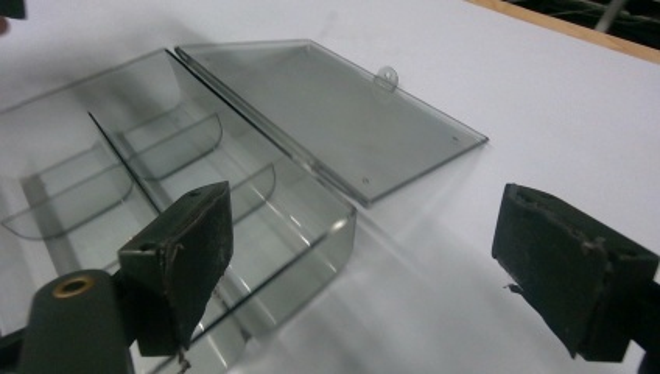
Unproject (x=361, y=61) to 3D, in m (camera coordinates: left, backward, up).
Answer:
(-0.028, -0.290, 0.107)

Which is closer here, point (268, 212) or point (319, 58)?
point (268, 212)

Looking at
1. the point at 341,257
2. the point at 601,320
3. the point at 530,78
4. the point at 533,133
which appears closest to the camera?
the point at 601,320

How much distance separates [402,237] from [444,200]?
3.7 centimetres

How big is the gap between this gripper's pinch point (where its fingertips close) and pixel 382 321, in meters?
0.070

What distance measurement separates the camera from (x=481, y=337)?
0.485 feet

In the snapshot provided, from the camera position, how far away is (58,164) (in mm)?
217

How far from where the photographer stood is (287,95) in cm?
26.1

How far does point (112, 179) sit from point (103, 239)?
0.109 ft

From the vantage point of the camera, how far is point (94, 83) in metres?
0.204

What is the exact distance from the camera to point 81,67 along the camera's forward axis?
295 millimetres

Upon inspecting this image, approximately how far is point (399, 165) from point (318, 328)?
10.9 centimetres

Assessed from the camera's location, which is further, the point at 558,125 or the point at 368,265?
the point at 558,125

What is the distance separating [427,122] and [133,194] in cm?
19.6

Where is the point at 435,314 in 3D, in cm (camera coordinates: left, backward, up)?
(-4.9, -15.5, -5.9)

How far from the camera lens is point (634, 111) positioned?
242 millimetres

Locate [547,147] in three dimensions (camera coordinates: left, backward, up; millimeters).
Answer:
(-143, -221, 26)

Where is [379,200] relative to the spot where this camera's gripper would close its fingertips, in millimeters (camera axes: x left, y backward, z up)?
(-20, -82, -1)

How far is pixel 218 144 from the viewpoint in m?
0.223

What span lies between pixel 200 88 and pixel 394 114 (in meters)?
0.132

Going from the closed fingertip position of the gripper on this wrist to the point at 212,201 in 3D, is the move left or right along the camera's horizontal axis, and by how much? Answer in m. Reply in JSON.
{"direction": "left", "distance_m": 0.037}

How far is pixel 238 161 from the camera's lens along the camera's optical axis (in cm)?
21.5

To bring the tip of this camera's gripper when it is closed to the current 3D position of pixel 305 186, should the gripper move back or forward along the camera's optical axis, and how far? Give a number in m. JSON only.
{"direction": "forward", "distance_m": 0.045}

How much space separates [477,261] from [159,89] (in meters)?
0.229

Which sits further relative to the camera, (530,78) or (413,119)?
(530,78)

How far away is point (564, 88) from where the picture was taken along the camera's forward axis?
10.27 inches

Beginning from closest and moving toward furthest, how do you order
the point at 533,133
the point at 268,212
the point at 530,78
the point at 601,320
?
the point at 601,320
the point at 268,212
the point at 533,133
the point at 530,78
